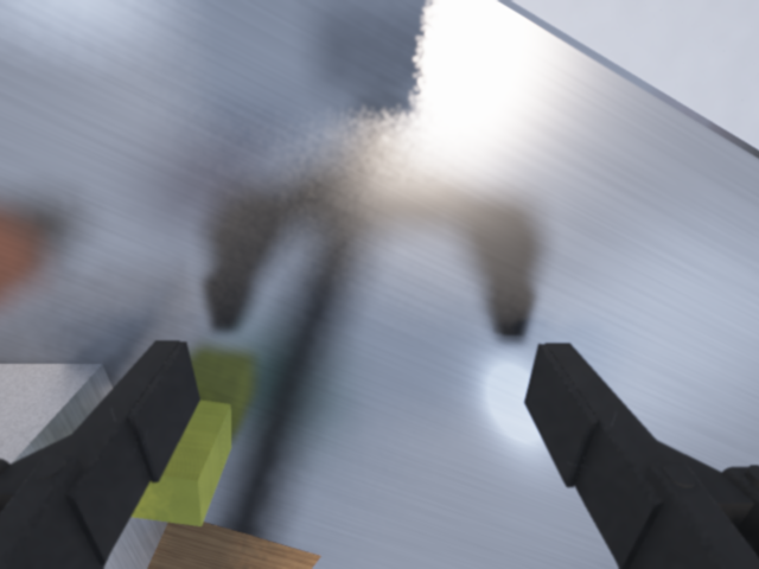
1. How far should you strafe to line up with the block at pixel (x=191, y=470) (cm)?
5.3 centimetres to the left
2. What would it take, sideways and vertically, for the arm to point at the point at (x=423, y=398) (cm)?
2.3 centimetres to the right, then 2.5 centimetres down
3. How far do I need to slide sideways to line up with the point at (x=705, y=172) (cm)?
8.8 centimetres to the right
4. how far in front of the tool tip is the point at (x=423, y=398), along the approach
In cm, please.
1.6 centimetres
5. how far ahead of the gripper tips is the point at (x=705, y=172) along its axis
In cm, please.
1.1 centimetres
